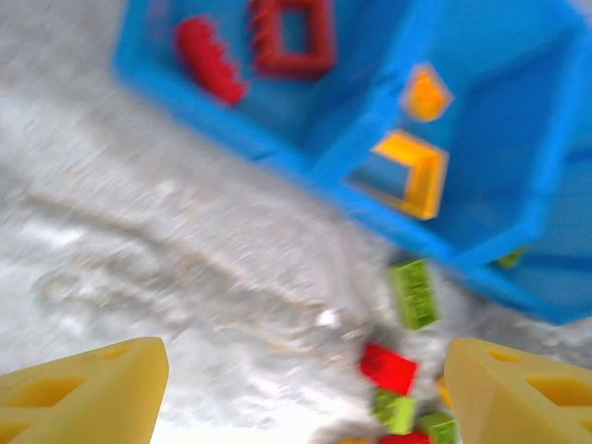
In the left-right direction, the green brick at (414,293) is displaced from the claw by 0.106 metres right.
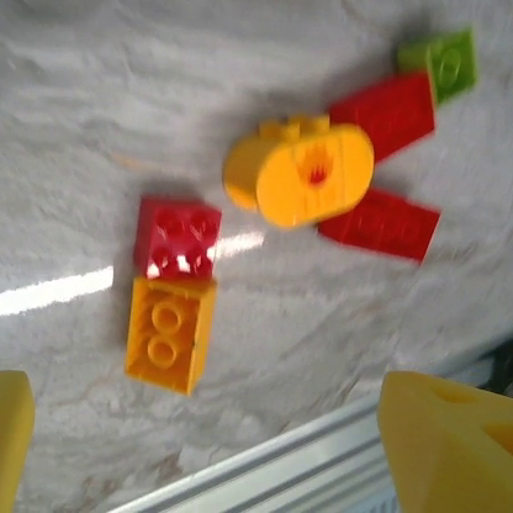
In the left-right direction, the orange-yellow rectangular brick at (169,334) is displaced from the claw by 0.015 metres left.
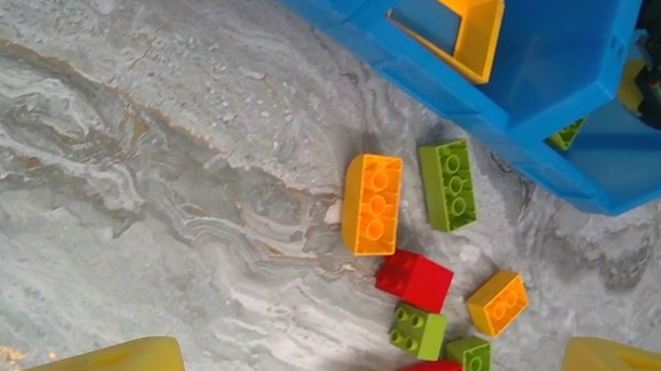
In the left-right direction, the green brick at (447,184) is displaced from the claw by 0.055 metres right.
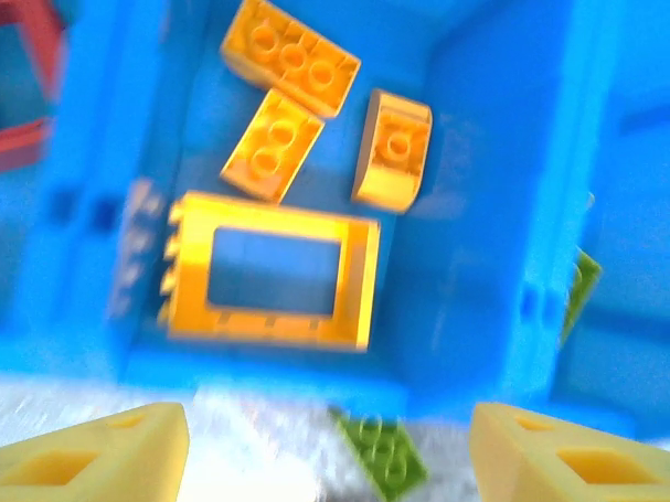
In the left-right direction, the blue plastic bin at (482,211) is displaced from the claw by 0.066 metres right.
